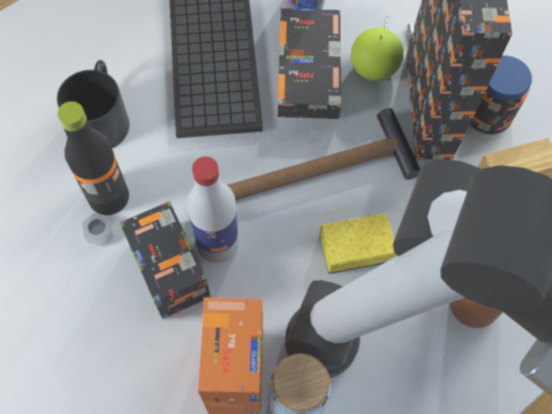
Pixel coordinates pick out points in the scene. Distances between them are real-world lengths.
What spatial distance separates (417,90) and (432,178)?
47.9 cm

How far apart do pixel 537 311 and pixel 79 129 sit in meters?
0.549

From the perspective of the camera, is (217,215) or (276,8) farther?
(276,8)

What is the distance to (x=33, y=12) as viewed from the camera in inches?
48.06

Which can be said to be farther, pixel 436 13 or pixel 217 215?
pixel 436 13

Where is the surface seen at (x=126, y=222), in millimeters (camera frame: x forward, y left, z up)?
(986, 197, -20)

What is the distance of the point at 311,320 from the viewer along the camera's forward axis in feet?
2.881

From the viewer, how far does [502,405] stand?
3.178 ft

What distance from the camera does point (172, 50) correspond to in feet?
3.856

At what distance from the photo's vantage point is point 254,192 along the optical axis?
1.073m

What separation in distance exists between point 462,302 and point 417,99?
1.027ft

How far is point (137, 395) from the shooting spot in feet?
3.183

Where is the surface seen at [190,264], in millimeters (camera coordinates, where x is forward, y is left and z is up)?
(962, 110, -74)

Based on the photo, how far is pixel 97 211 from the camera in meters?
1.067

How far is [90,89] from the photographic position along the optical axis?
3.655ft

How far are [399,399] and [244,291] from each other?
0.250 meters
